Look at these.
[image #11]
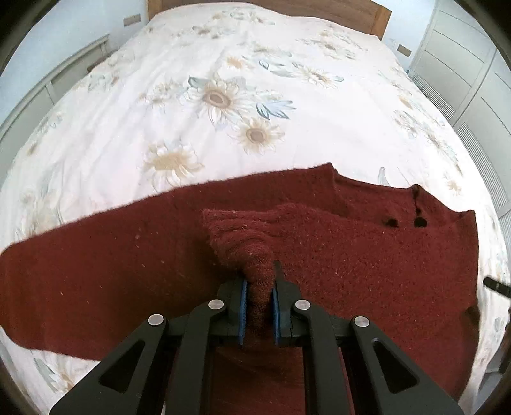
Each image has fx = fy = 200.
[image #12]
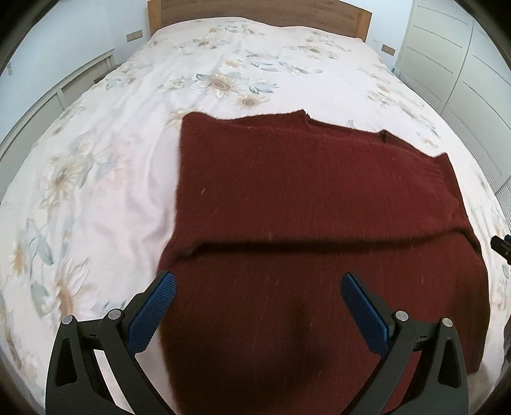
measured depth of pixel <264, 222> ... 0.178 meters
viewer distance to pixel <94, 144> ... 0.252 meters
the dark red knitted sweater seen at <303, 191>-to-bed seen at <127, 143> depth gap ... 0.050 meters
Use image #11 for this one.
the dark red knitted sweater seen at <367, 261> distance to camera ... 0.164 meters
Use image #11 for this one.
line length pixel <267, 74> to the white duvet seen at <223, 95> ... 0.143 meters
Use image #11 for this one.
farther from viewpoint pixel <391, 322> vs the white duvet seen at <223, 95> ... the white duvet seen at <223, 95>
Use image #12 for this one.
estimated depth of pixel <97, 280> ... 0.146 meters
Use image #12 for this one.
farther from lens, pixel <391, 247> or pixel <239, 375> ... pixel <391, 247>
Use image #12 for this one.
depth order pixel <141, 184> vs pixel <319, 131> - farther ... pixel <319, 131>
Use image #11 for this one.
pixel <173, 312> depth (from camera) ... 0.126 meters
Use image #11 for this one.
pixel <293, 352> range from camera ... 0.118 meters
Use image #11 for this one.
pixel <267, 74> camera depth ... 0.358 meters
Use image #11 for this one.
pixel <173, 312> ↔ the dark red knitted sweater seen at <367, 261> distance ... 0.175 meters
